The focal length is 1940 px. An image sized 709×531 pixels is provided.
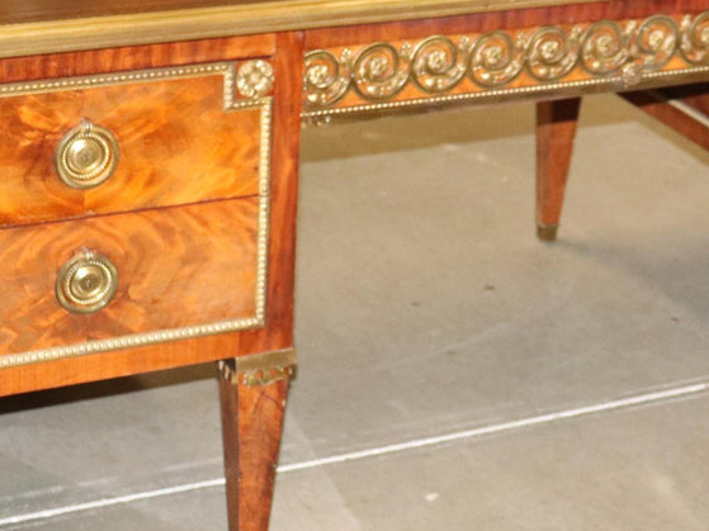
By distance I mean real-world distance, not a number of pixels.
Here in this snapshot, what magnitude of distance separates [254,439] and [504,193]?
3.89 ft

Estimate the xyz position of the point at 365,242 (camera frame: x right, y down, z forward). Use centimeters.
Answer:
(2, -3, 291)

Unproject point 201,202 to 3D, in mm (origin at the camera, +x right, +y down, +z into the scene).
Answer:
(-145, -60, 1838)

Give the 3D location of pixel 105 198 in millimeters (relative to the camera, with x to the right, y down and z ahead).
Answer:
(-229, -62, 1795)

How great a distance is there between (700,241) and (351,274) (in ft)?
1.84

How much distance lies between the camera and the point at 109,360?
188cm

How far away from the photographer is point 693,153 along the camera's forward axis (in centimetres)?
330

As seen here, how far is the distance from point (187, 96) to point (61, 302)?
227mm

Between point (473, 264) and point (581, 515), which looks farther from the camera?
point (473, 264)

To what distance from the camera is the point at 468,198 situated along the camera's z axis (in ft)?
10.1

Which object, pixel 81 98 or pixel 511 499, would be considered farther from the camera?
pixel 511 499

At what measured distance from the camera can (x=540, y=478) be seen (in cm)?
233

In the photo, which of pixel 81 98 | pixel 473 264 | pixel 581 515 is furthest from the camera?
pixel 473 264

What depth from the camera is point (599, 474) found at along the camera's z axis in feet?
7.67

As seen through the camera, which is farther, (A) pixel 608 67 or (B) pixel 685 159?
(B) pixel 685 159

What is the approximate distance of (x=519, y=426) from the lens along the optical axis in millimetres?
2439

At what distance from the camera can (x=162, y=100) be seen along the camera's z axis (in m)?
1.77

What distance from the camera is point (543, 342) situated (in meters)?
2.65

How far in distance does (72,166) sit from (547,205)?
1.28 meters

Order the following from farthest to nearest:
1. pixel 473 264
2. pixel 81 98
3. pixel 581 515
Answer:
pixel 473 264 > pixel 581 515 > pixel 81 98

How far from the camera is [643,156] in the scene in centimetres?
328

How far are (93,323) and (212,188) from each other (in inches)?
6.8

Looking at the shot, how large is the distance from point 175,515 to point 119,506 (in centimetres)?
7
